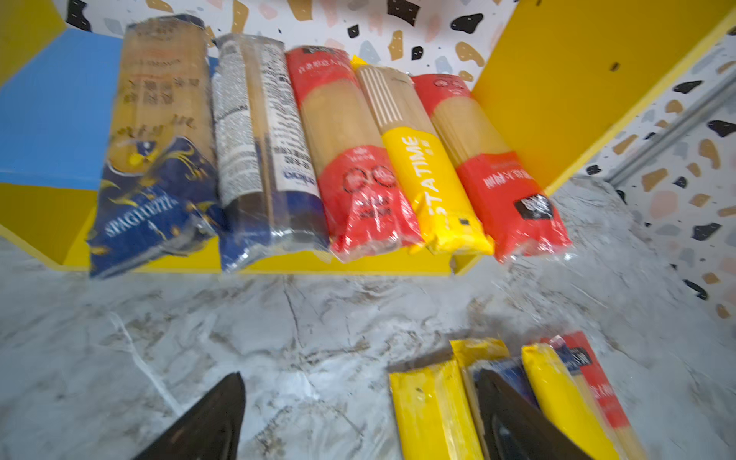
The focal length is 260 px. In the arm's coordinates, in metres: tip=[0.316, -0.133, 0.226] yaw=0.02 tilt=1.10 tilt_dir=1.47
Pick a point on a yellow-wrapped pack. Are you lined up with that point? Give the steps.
Yellow-wrapped pack: at (450, 227)
Where the gripper would land if lowered vertically: (312, 423)
Error right in the picture ≈ 0.083 m
Error up in the picture ≈ 0.114 m
Picture right, in the arm's axes = (cos(yaw), sin(yaw)) = (cos(0.02), sin(0.02)) = (1.000, 0.020)
Picture up, in the arm's axes = (-sin(yaw), cos(yaw)) = (-0.020, 1.000)
Move = error right * picture right + error up * picture up = 0.083 * (1.000, 0.020) + 0.114 * (-0.020, 1.000) = (0.081, 0.116) m
Target = tip + move = (0.316, -0.133) + (0.081, 0.116) = (0.397, -0.017) m
Distance to move = sqrt(0.081^2 + 0.116^2) = 0.141 m
Lined up (within 0.02 m)? 0.141 >= 0.02, so no
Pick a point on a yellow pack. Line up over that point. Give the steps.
Yellow pack: at (438, 435)
Where the gripper would land if lowered vertically: (312, 423)
Error right in the picture ≈ 0.127 m
Error up in the picture ≈ -0.011 m
Picture right, in the arm's axes = (cos(yaw), sin(yaw)) = (cos(0.02), sin(0.02)) = (1.000, 0.020)
Picture up, in the arm's axes = (-sin(yaw), cos(yaw)) = (-0.020, 1.000)
Move = error right * picture right + error up * picture up = 0.127 * (1.000, 0.020) + (-0.011) * (-0.020, 1.000) = (0.127, -0.008) m
Target = tip + move = (0.316, -0.133) + (0.127, -0.008) = (0.443, -0.141) m
Distance to move = sqrt(0.127^2 + (-0.008)^2) = 0.127 m
Lined up before moving (within 0.02 m)? 0.127 >= 0.02, so no
